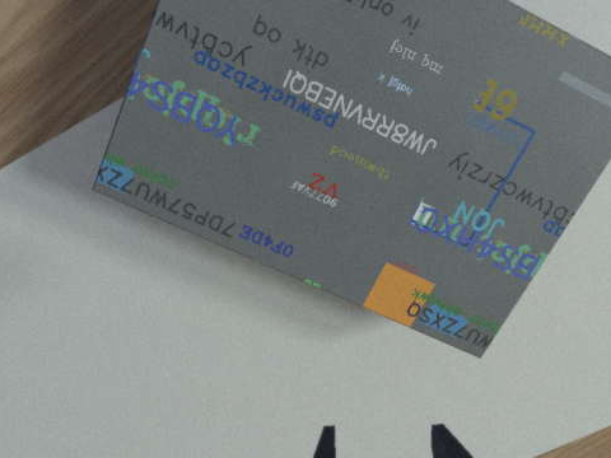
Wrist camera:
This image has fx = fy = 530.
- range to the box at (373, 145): 16.3 centimetres
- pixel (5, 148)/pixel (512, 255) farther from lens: Pixel (5, 148)
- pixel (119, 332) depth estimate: 23.5 centimetres
